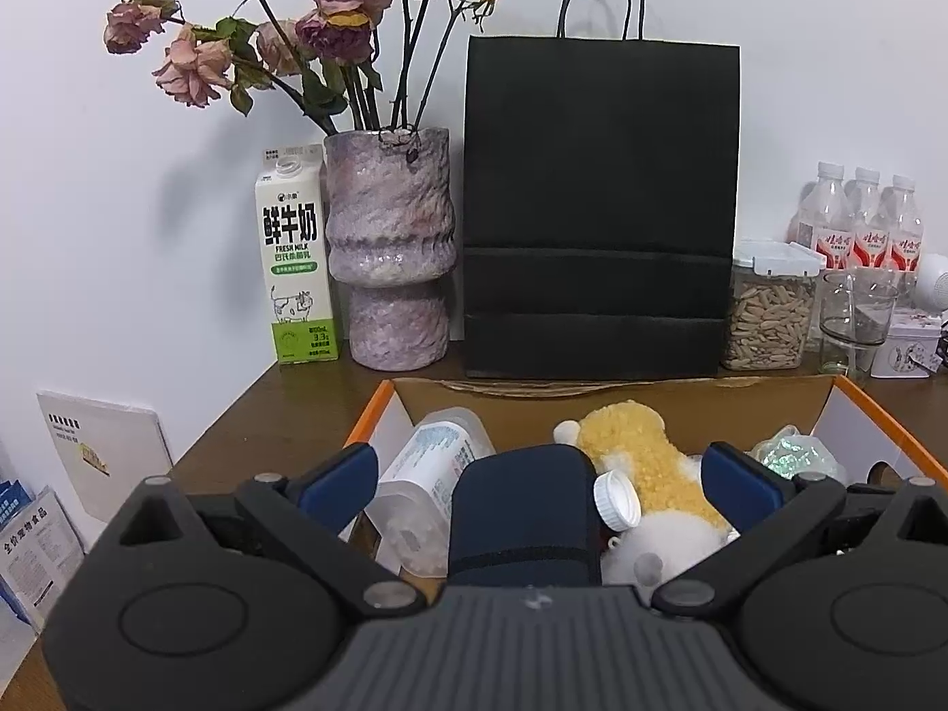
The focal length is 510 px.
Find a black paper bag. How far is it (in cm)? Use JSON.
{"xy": [603, 149], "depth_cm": 43.3}
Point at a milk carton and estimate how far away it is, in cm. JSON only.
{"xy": [289, 192], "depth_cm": 46.0}
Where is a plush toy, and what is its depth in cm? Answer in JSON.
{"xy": [679, 530], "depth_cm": 21.3}
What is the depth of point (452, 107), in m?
0.519
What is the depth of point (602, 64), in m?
0.411
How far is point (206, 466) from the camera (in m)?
0.330
